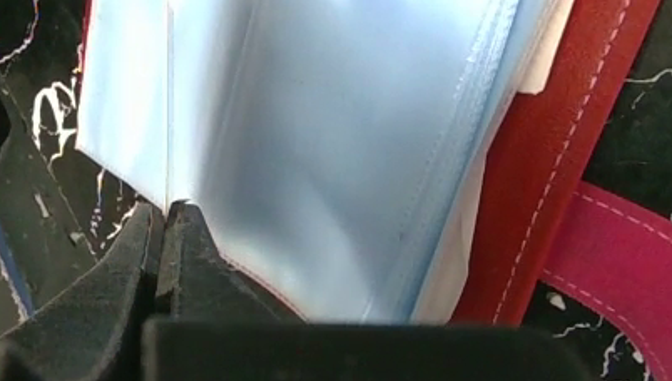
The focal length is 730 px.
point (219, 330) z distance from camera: 3.5 cm
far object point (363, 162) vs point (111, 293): point (363, 162)
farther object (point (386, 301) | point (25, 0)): point (25, 0)
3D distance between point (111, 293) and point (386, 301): 8.0 cm
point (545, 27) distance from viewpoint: 13.2 cm
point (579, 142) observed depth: 13.7 cm
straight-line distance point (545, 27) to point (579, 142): 2.1 cm
